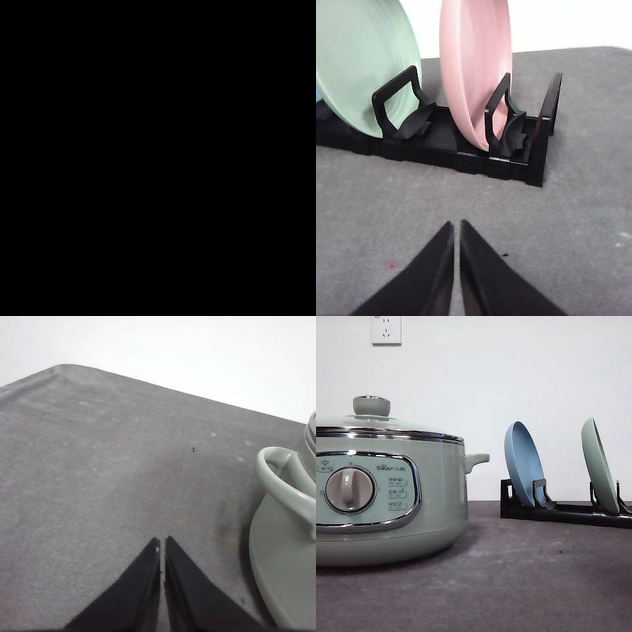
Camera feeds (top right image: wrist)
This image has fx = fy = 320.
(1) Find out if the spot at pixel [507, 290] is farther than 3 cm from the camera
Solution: Yes
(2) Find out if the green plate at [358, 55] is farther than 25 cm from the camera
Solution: Yes
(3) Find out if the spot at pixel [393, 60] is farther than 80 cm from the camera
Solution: No
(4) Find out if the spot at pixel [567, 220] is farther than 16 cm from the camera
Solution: Yes
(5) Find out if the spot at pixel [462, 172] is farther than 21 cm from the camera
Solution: Yes
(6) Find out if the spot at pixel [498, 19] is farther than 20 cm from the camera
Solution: Yes
